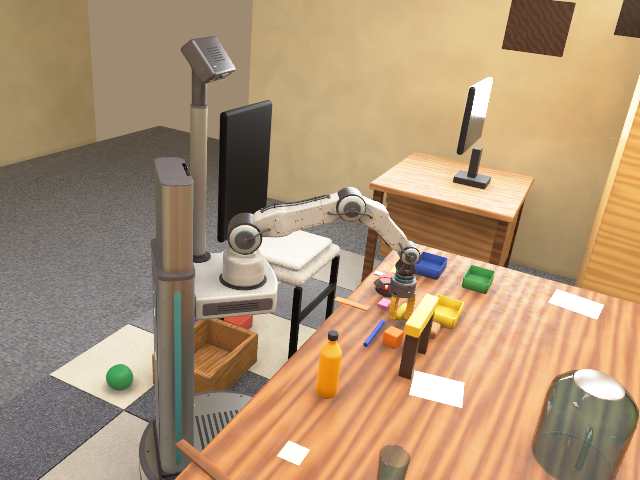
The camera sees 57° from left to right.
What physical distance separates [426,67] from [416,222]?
122.2cm

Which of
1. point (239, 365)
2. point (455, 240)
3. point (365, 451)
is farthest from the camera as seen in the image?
point (455, 240)

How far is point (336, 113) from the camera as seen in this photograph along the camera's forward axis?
461.2 centimetres

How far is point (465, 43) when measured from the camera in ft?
13.19

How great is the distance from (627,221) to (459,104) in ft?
5.14

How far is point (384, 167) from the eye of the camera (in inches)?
180.67

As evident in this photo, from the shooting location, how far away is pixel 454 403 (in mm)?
1656

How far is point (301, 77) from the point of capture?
4640 mm

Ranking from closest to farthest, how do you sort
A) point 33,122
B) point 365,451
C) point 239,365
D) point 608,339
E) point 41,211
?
point 365,451, point 608,339, point 239,365, point 41,211, point 33,122

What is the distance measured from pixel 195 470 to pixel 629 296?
263.9 centimetres

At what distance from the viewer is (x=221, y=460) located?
139.1 cm

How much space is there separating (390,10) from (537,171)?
5.045 feet

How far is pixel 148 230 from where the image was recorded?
4.32 metres

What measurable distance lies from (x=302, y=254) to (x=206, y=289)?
1.13 metres

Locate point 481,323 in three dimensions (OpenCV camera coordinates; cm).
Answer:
(57.0, 29.5, 207.3)

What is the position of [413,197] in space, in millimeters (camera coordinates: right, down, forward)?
(537, -244, 3373)

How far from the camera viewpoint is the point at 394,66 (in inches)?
168.77

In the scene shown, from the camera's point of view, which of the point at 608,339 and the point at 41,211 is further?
the point at 41,211

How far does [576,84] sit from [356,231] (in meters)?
1.87

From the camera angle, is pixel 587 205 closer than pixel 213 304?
No

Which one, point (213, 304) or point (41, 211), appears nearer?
point (213, 304)

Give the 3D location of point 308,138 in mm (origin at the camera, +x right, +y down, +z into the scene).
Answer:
(-94, -829, 4795)

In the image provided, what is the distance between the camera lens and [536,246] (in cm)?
427.6
